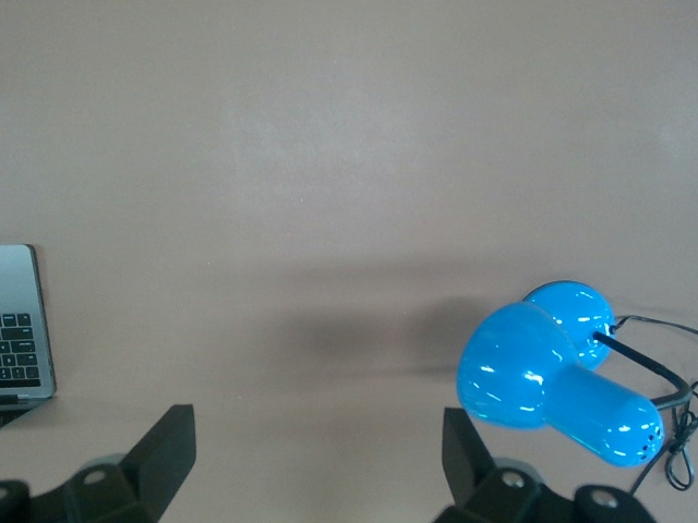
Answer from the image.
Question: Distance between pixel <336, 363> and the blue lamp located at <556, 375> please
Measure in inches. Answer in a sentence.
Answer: The distance separating pixel <336, 363> and the blue lamp located at <556, 375> is roughly 12.4in.

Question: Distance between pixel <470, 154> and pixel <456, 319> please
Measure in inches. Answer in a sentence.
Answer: The distance separating pixel <470, 154> and pixel <456, 319> is roughly 8.6in.

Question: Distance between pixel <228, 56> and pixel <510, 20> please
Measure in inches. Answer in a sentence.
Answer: The distance separating pixel <228, 56> and pixel <510, 20> is roughly 13.8in.

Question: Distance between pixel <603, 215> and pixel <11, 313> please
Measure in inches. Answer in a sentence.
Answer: The distance separating pixel <603, 215> and pixel <11, 313> is roughly 31.3in.

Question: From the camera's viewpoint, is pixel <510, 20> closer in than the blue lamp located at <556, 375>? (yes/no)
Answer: No

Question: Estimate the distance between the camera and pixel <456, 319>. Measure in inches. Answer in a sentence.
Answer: The camera's distance to pixel <456, 319> comes out to 22.5in.

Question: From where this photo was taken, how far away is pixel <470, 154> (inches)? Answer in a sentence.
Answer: In camera coordinates, pixel <470, 154> has a depth of 21.2in.

